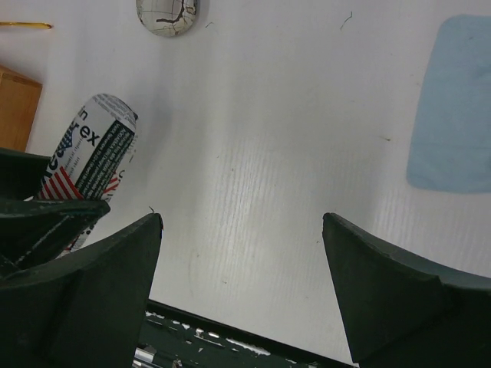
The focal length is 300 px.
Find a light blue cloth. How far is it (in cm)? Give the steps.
Position in the image: (450, 143)
Edges: (448, 19), (448, 191)
Span in the image = 191 − 19 = 172 px
Actual span ≈ 13.7 cm
Depth = focal length × actual span / span in the image = 300 × 13.7 / 172 = 23.9 cm
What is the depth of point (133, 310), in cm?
11.1
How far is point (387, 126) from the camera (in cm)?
25.4
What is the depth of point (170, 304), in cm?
33.2
